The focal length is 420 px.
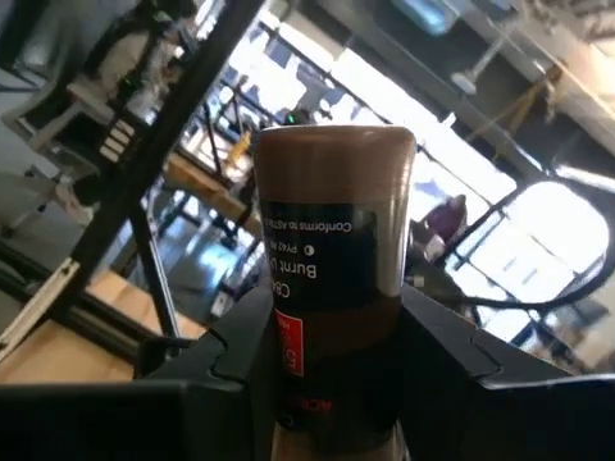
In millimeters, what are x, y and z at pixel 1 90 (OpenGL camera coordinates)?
(-2255, 1034, -2982)

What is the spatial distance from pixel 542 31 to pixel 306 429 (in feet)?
13.414

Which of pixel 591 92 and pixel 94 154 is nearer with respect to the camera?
pixel 94 154

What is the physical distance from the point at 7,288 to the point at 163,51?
4.246 ft

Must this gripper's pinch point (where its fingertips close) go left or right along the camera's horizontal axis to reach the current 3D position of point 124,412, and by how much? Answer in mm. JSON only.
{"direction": "left", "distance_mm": 23}

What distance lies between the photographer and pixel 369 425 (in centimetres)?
8.9

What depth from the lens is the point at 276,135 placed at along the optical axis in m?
0.077

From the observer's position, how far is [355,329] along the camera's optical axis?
3.26 inches

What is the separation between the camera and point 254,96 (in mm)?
4287

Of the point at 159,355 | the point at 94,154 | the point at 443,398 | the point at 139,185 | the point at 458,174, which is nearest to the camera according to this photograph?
the point at 443,398

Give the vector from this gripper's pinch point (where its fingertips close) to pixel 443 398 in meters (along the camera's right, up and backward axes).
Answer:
(0.015, -0.012, 0.037)

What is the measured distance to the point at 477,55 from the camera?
156.23 inches

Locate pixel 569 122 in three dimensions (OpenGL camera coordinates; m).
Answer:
(2.533, 1.048, -4.045)

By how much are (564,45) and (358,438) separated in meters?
4.089

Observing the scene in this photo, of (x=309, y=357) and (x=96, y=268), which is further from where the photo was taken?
(x=96, y=268)

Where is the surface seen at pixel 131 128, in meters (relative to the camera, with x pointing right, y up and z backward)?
(-0.702, 0.405, -1.633)

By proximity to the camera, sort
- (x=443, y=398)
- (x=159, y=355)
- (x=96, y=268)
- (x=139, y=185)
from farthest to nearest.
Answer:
(x=96, y=268), (x=139, y=185), (x=159, y=355), (x=443, y=398)

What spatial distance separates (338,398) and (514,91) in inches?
181.06

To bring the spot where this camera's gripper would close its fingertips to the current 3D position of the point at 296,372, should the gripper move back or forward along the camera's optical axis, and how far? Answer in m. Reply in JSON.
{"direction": "back", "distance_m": 0.022}

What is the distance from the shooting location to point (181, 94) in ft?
1.682

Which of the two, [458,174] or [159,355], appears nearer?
[159,355]

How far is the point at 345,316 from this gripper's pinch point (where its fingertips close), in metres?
0.027

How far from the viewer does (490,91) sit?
4031 mm

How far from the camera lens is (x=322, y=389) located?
0.282ft

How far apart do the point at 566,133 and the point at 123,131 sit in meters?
4.114

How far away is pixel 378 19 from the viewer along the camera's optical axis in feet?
13.318
